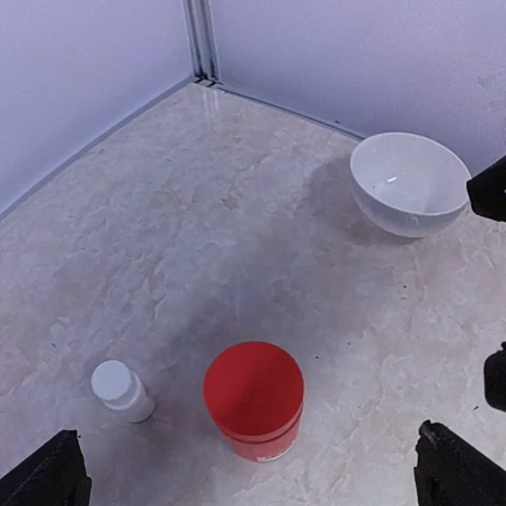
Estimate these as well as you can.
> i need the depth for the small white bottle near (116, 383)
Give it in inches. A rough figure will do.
Around 10 in.
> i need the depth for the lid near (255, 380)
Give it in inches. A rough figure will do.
Around 8 in.
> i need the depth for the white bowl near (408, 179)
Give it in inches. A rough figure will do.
Around 15 in.
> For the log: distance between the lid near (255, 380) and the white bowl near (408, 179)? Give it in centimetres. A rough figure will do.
Somewhere around 28 cm.
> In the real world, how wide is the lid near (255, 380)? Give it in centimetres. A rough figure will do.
Just about 5 cm.
